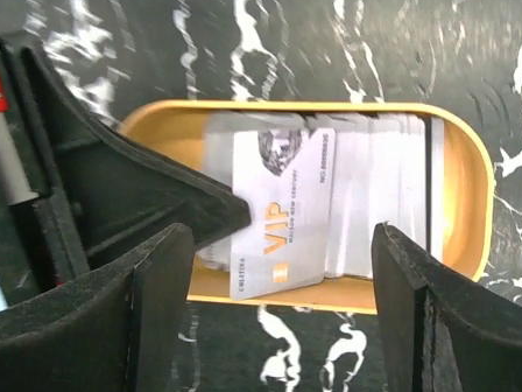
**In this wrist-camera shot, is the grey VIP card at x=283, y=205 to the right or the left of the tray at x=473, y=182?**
left

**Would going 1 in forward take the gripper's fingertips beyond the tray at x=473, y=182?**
No

